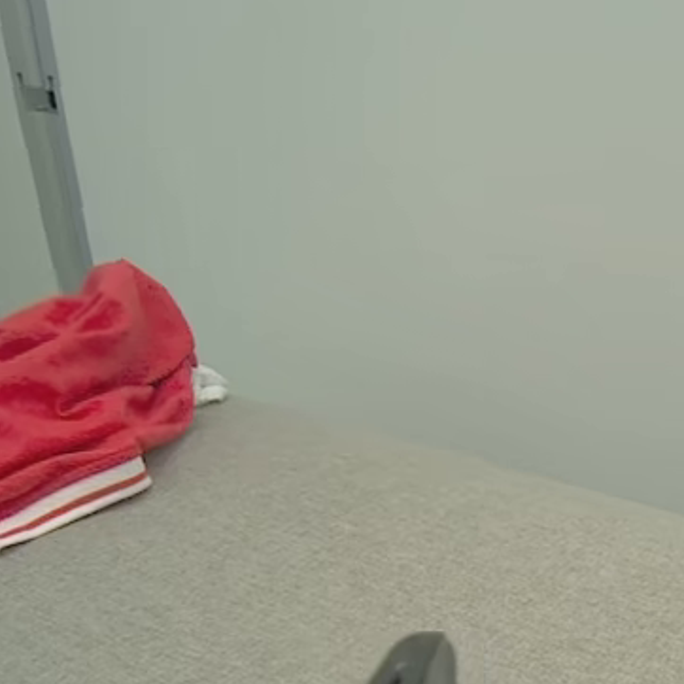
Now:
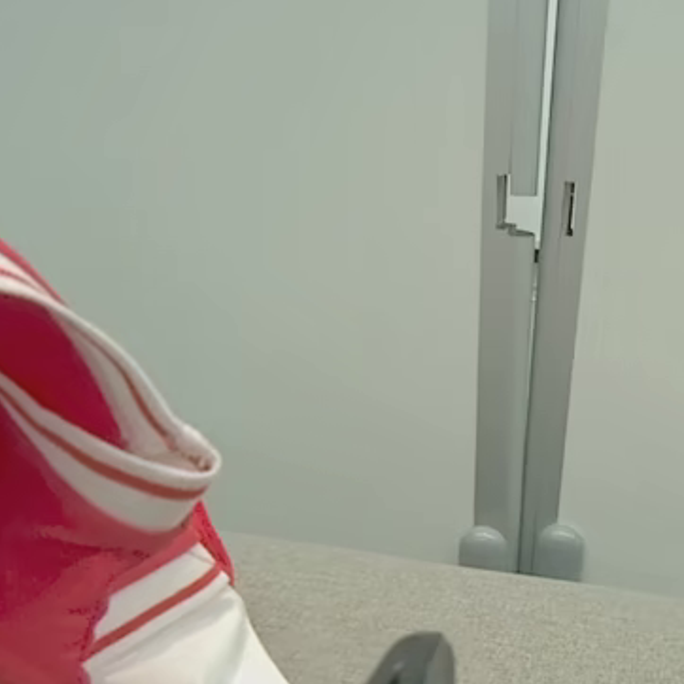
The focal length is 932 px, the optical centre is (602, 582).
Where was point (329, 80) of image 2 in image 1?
out of view
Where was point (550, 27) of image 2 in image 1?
out of view
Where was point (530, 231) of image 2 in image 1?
out of view
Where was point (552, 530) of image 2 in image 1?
out of view
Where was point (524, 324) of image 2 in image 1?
out of view
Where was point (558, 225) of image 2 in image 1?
out of view
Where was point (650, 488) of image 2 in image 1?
out of view
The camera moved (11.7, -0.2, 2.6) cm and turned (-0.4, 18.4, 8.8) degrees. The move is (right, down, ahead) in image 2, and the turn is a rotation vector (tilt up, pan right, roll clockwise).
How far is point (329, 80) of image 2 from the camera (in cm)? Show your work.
Same point in image 1: out of view, so can't triangulate
Estimated depth ≈ 58.8 cm
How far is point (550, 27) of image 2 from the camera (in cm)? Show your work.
Same point in image 1: out of view, so can't triangulate
Estimated depth ≈ 57.3 cm
